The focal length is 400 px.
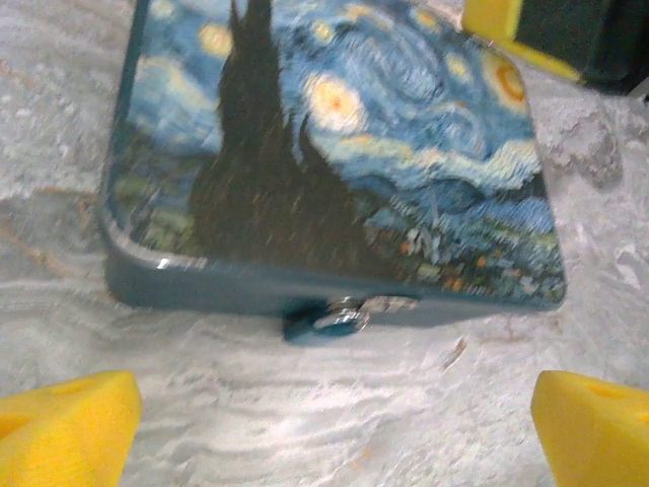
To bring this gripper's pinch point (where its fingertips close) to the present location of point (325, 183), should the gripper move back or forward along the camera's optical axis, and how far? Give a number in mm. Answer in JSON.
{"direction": "forward", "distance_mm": 26}

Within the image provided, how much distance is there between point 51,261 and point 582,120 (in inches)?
18.29

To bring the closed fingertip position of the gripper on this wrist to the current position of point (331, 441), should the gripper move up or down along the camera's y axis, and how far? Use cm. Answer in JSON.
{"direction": "down", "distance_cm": 5.1}

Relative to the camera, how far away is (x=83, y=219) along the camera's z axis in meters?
0.151

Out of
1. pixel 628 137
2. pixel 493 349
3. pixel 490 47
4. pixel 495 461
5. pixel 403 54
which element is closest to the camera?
pixel 403 54

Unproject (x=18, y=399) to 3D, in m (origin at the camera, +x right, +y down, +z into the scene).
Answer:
(-0.060, 0.030, 0.076)

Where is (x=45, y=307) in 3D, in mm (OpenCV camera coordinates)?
(-99, 22, 137)

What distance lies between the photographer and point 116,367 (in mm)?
142

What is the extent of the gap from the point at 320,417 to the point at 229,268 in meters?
0.106

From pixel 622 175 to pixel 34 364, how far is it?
50.2cm

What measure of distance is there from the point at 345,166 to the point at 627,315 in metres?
0.331

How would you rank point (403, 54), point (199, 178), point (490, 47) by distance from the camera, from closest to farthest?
point (199, 178) < point (403, 54) < point (490, 47)

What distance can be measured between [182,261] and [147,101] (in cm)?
4.2

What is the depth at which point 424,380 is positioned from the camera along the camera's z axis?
20.7cm

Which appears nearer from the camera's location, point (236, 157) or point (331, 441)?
point (236, 157)

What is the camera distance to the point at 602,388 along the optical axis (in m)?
0.079

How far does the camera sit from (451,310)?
0.519ft

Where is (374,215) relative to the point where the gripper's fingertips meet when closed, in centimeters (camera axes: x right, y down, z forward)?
(1.3, -4.4, 3.1)

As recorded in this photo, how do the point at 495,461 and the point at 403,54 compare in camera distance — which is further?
the point at 495,461

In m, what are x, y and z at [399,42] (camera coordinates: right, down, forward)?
(0.028, -0.081, 0.158)

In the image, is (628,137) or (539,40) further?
(628,137)

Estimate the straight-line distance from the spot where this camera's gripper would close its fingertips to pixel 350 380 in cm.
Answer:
9.8

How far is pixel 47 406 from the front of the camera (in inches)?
2.86

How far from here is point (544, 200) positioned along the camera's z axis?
0.579 ft

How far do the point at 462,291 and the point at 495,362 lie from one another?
0.129m

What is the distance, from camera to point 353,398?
0.184 m

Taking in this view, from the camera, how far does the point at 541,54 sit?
167mm
